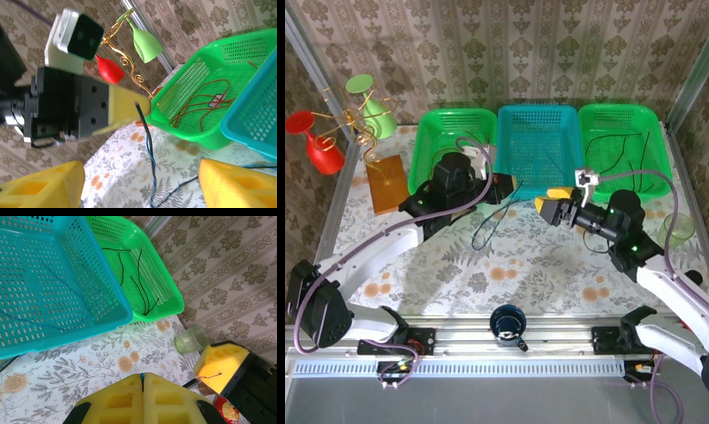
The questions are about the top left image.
From the camera, how far is the spot at (147, 167)?
1. 7 cm
2. 48 cm
3. 13 cm
4. 25 cm
=> 2. 48 cm
Using depth, how far is the spot at (120, 105) from the spot at (113, 27)?
1. 8 cm
2. 25 cm
3. 14 cm
4. 45 cm
=> 4. 45 cm
Does the spot at (113, 27) appear closer to the camera than the spot at (217, 164) in this picture?
1. No
2. Yes
=> 1. No
Estimate the distance that separates the spot at (217, 164) and the spot at (51, 186).
1. 34 cm
2. 12 cm
3. 21 cm
4. 8 cm
=> 4. 8 cm
